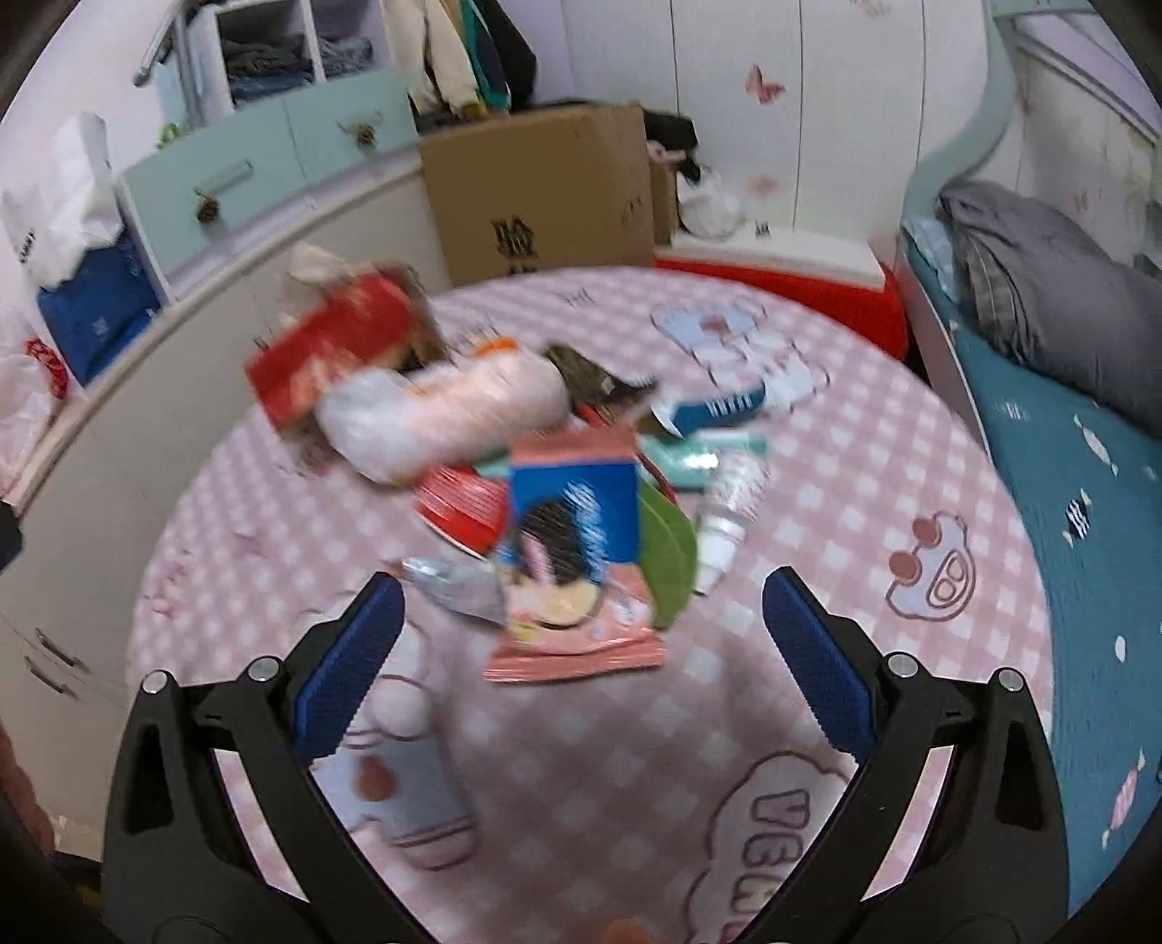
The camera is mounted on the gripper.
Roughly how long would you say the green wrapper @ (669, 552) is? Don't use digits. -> Fifty-one millimetres.
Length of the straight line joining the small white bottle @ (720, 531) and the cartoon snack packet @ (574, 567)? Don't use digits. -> Sixty millimetres.
